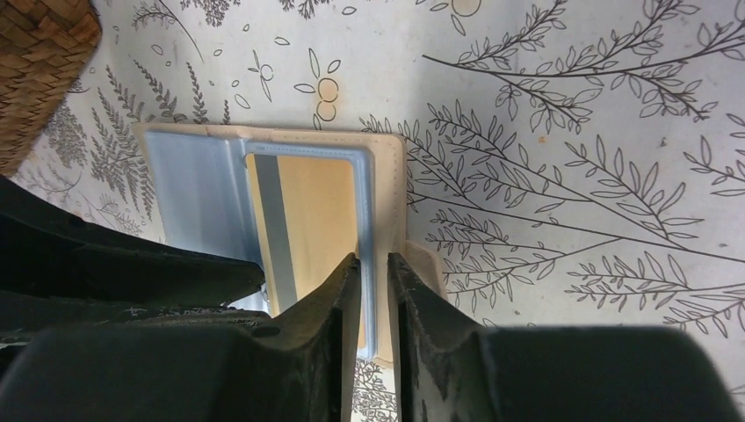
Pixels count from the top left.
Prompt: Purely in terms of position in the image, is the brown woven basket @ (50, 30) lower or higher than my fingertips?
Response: higher

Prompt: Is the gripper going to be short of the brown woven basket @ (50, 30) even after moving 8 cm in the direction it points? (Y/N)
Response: Y

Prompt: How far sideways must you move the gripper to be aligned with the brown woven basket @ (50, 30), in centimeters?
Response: left: 15.9 cm

